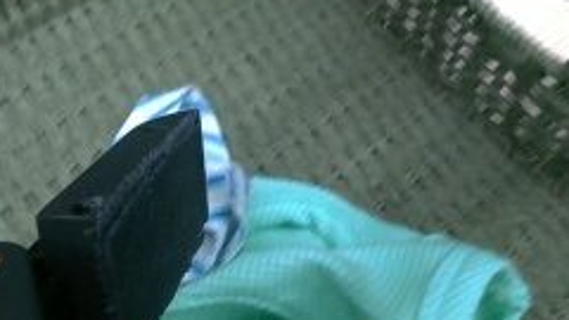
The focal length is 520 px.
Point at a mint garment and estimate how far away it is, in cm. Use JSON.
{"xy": [366, 295], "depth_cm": 15.0}
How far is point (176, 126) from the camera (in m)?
0.088
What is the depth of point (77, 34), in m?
0.258
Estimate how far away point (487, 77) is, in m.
0.210
